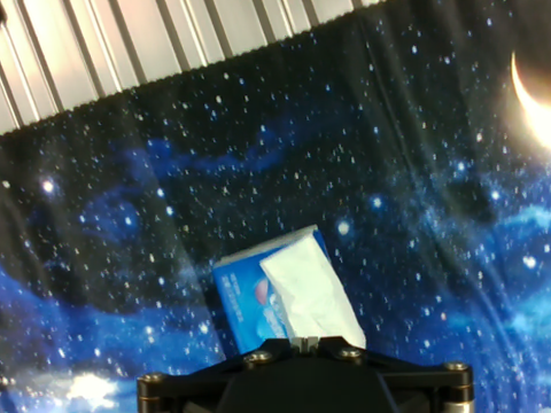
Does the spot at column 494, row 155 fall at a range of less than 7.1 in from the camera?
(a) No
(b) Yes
a
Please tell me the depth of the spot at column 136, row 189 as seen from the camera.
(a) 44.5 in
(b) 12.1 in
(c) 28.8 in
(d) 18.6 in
d
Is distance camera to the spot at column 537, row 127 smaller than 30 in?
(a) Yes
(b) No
a
